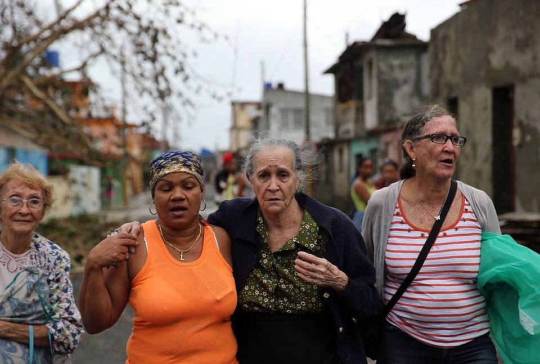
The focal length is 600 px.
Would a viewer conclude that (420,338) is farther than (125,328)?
No

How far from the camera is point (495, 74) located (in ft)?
40.3

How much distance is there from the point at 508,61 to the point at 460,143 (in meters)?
9.34

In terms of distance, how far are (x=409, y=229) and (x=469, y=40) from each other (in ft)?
36.4

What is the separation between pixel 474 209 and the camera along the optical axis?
3.35m

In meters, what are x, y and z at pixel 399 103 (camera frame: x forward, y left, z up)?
(25.50, -5.53, 3.36)

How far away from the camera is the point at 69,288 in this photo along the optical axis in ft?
11.5

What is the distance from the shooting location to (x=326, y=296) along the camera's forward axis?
3059 mm

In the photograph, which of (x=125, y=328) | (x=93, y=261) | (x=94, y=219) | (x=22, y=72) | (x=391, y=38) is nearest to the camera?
(x=93, y=261)

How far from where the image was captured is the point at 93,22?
1127 centimetres

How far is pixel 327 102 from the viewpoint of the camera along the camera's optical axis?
4659cm

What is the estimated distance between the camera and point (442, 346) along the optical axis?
3.19 m

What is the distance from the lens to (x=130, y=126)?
11.8m

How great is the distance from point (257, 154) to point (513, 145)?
10363 mm

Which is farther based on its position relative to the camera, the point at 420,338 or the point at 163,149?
the point at 163,149

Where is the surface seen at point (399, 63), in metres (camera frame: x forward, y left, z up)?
(25.28, -5.45, 4.99)

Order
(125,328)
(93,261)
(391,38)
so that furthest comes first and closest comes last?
(391,38)
(125,328)
(93,261)

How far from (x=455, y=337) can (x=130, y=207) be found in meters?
36.1

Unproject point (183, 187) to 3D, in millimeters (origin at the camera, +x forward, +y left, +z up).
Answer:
(2975, 429, -28)

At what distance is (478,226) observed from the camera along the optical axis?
3.32 m

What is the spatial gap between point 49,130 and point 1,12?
2505mm

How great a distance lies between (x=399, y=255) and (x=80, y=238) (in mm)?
10744

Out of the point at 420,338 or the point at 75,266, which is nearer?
the point at 420,338
